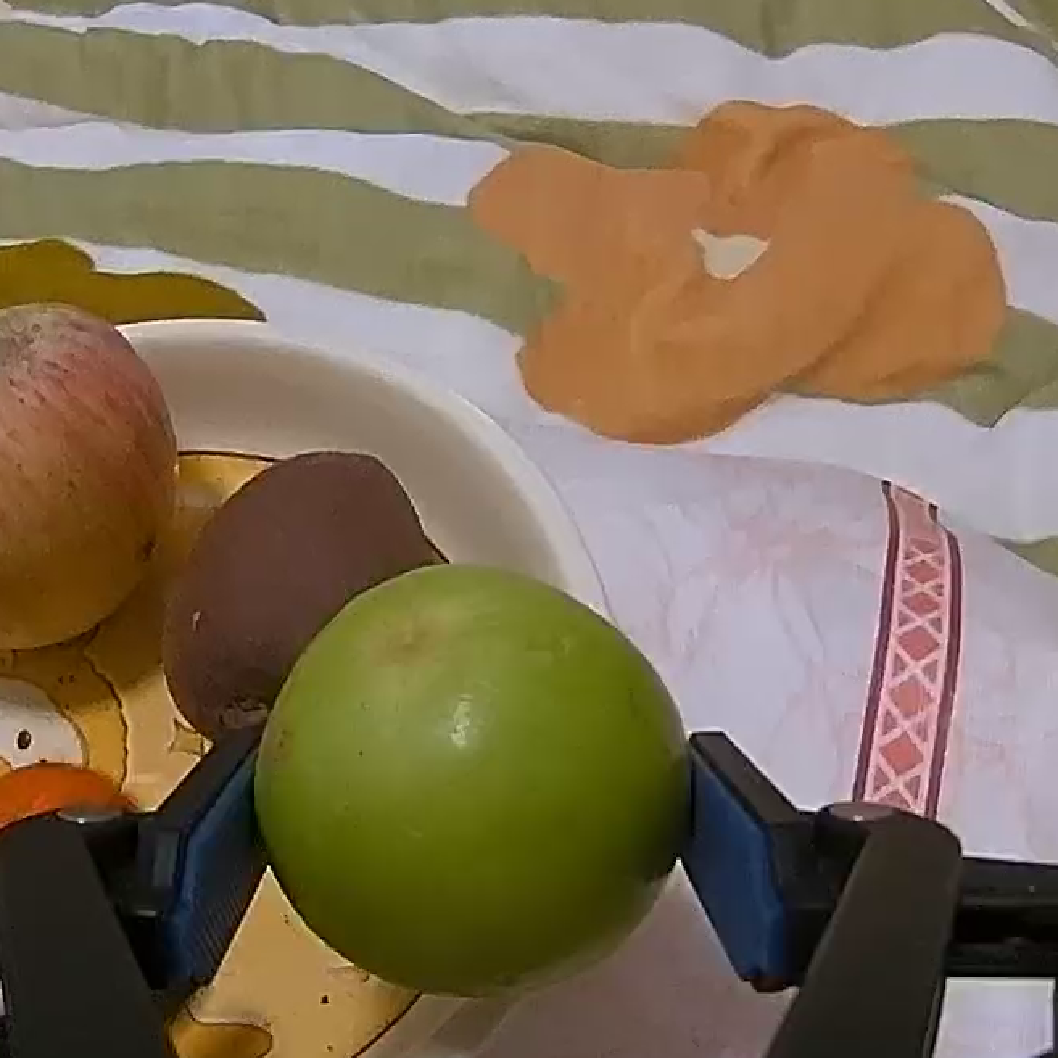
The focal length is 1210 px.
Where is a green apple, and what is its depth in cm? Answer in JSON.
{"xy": [469, 757], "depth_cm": 11.6}
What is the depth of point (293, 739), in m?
0.125
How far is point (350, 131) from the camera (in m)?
0.687
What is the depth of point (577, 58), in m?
0.684
